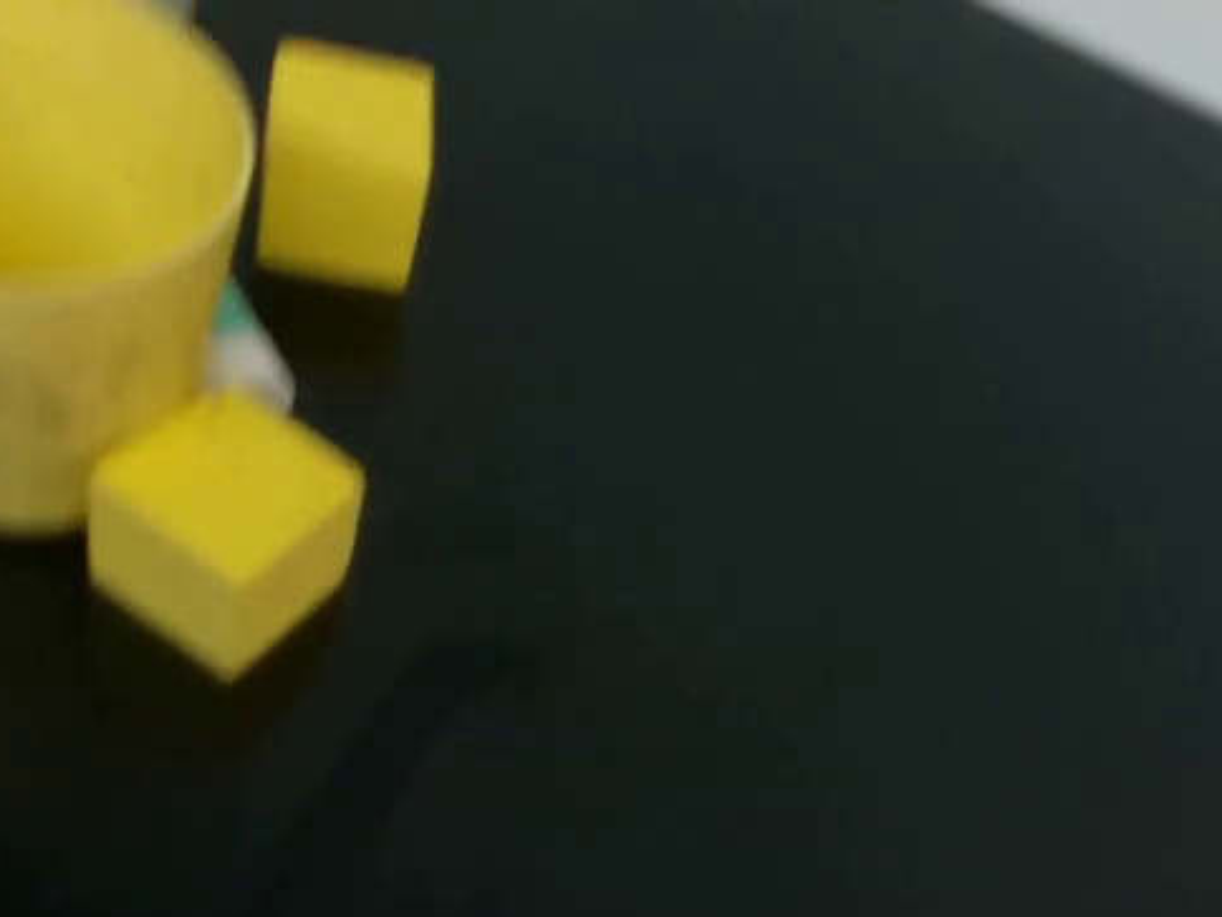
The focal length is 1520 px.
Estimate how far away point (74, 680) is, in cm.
28.4
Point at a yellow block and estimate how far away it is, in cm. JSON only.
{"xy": [225, 516], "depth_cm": 28.2}
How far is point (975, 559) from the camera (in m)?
0.383
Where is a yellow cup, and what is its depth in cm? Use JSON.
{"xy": [61, 145], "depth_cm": 29.6}
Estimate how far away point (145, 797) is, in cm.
27.7
